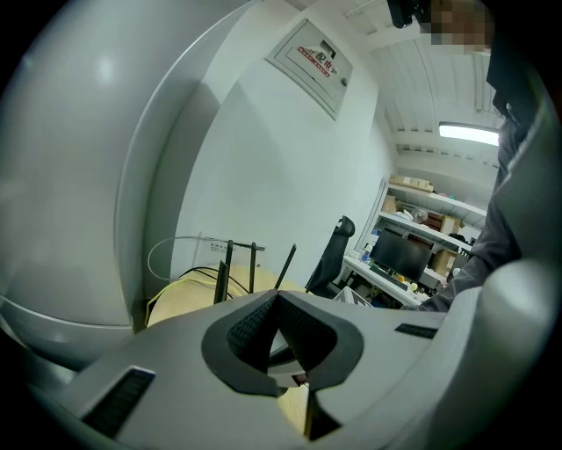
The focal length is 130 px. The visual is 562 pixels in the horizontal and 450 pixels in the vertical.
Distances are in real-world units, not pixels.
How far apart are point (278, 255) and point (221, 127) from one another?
65.9 centimetres

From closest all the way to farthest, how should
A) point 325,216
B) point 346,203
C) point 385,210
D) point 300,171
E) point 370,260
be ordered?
1. point 300,171
2. point 325,216
3. point 346,203
4. point 370,260
5. point 385,210

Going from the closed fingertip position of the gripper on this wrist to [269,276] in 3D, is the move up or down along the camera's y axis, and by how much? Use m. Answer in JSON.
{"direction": "down", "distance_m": 0.187}

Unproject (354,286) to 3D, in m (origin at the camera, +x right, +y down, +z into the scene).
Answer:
(0.897, 0.769, 1.395)

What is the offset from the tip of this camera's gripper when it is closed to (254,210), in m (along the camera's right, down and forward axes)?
(-0.122, -0.111, 0.461)

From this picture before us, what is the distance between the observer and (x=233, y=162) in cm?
45.6

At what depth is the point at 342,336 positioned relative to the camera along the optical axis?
0.046 metres

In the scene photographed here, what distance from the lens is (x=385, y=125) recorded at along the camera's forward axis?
134.3 cm

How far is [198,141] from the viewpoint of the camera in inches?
15.22

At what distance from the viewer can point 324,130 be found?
60.8 centimetres

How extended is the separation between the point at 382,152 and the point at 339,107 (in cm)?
143.7

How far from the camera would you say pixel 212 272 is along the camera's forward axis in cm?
43.4

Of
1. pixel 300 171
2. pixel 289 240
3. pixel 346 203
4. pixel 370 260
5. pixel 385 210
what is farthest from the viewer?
pixel 385 210

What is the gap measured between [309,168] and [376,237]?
158.9cm

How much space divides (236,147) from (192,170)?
180 millimetres

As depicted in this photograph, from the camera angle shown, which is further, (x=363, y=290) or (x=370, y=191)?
(x=370, y=191)

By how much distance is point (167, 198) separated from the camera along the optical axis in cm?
45.3

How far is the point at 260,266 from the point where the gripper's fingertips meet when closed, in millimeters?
559

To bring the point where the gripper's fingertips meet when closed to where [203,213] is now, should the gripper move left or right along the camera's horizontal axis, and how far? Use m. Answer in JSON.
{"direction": "left", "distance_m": 0.301}

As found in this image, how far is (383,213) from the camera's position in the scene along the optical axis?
162.0 centimetres

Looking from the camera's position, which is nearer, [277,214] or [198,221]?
[198,221]

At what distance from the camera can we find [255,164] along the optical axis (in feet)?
1.651

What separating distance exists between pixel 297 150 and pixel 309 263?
72.7 cm

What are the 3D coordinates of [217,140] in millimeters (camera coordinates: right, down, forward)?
(-224, -297, 400)

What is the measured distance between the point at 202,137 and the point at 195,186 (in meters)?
0.179

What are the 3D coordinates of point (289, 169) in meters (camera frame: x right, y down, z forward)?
(0.042, -0.253, 0.587)
